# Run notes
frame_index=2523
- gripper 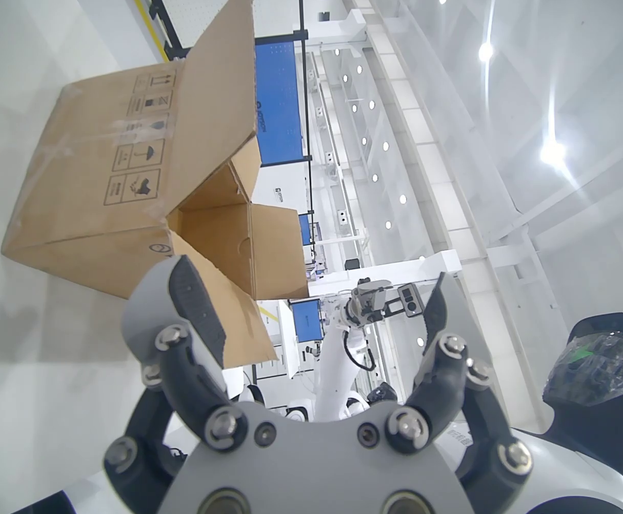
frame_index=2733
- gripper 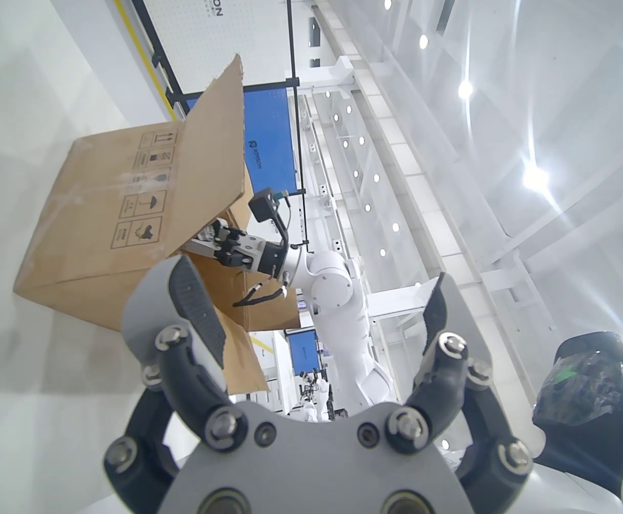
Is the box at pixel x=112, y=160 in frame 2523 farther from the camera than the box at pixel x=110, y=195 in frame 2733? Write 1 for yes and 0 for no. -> 0
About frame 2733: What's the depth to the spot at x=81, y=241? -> 0.25 metres
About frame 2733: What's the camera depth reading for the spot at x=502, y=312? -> 4.36 metres
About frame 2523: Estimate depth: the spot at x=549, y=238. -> 3.60 metres
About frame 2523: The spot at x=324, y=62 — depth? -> 7.14 metres
